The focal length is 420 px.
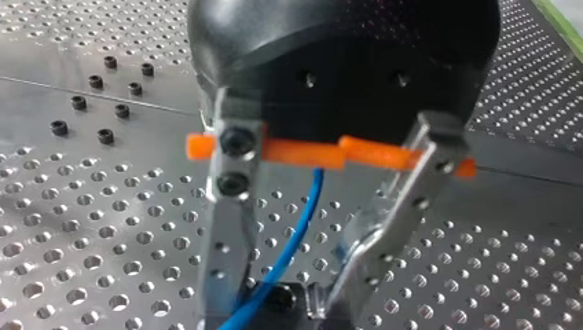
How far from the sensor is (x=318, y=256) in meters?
0.25

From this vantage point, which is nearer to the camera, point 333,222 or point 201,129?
point 333,222

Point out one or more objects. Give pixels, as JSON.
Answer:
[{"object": "orange bar", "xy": [323, 151]}]

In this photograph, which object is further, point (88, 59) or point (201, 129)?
point (88, 59)

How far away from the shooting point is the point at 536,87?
1.561ft

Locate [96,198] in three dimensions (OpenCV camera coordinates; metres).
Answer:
(-0.116, 0.014, 0.245)

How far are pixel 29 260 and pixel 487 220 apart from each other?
0.28 m

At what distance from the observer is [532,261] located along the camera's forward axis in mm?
277

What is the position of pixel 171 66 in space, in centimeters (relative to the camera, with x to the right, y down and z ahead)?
(-10.7, -9.3, 36.2)

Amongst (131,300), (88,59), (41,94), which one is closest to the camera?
(131,300)

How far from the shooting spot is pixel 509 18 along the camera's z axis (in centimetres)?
63.1

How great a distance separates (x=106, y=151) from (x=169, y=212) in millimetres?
67

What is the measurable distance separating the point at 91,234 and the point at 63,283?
0.102 ft

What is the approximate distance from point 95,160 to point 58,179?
25 millimetres

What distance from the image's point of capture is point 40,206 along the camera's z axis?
0.23 meters

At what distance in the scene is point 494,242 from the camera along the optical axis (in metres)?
0.29

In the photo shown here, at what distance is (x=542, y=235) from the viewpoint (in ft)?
0.97

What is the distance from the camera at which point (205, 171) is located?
0.28 meters
